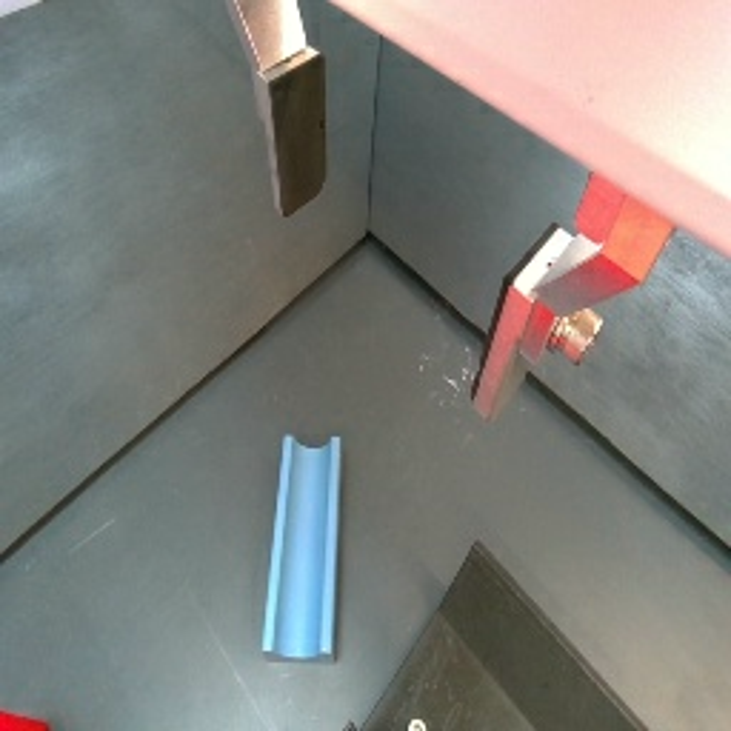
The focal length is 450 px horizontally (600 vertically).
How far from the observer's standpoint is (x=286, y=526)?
27.3 centimetres

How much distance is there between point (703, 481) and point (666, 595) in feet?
0.196

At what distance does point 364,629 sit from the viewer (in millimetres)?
263

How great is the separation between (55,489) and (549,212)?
1.220ft

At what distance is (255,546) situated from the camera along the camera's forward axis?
0.940 feet

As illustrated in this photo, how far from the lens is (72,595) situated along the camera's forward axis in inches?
10.76

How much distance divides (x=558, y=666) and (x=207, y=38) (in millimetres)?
379

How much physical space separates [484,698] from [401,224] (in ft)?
0.903

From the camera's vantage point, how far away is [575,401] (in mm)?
318

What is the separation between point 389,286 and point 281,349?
0.337 ft

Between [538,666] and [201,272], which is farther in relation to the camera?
[201,272]

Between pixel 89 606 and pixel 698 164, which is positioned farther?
pixel 89 606

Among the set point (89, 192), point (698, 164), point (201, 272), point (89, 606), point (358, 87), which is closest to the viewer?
point (698, 164)

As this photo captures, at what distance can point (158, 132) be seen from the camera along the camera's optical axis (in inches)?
12.31

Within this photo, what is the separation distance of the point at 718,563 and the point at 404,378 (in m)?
0.220

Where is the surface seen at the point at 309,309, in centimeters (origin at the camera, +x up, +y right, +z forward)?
(3.7, -3.9, 37.7)

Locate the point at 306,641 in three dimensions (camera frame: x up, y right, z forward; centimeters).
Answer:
(-11.4, -2.8, 24.9)

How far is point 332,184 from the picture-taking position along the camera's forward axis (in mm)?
385

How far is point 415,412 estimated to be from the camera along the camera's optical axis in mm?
331

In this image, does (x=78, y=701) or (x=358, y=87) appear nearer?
(x=78, y=701)

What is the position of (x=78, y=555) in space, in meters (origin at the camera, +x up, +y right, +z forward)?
(-0.090, -0.179, 0.284)

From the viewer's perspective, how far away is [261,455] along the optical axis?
0.316 meters

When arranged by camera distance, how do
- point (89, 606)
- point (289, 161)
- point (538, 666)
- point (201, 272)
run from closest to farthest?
point (289, 161) < point (538, 666) < point (89, 606) < point (201, 272)
